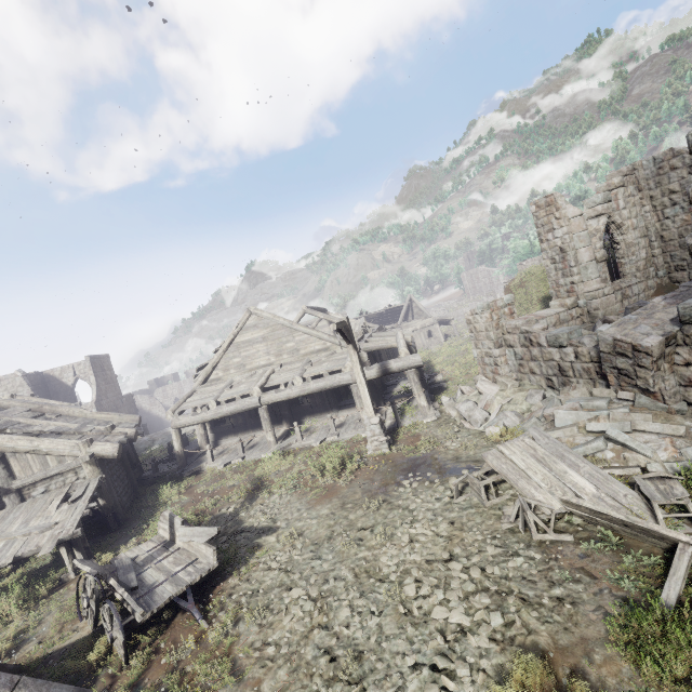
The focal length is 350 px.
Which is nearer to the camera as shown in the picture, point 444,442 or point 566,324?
point 444,442

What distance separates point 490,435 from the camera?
1045cm

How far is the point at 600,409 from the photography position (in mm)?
8789

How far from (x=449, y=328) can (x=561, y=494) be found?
45.3 m

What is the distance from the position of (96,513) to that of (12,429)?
13.3 feet

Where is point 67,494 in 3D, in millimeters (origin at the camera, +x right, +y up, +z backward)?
(-9285, -4958, -11539)

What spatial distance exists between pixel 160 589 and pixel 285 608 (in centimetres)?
270

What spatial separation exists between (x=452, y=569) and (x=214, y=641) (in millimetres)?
4295

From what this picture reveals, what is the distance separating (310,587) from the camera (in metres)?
6.59

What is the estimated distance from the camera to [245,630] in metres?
6.07

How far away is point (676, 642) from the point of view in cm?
375

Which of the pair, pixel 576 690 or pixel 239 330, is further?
pixel 239 330

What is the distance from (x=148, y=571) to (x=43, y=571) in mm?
5897

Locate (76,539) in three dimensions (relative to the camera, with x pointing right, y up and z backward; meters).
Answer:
(-7.58, -5.43, -9.73)

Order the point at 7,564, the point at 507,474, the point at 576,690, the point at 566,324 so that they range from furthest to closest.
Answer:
the point at 566,324
the point at 7,564
the point at 507,474
the point at 576,690

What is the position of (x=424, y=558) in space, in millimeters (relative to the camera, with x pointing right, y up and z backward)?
(1481, -4013, -6535)

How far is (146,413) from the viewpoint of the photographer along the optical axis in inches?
2222

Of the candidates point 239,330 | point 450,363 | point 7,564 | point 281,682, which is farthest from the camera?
point 450,363

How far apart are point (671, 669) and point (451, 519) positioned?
390 cm

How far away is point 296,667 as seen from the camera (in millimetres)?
5129

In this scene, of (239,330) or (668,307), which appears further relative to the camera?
(239,330)

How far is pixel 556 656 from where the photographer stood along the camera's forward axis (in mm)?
4289

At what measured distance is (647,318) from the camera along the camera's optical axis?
840 centimetres
